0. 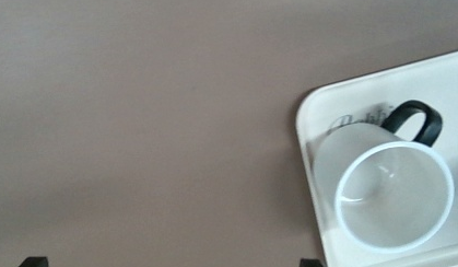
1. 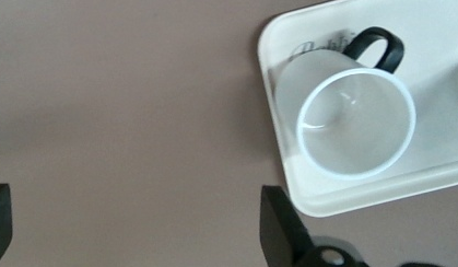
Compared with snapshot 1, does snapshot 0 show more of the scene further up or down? up
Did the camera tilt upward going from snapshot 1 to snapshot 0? yes
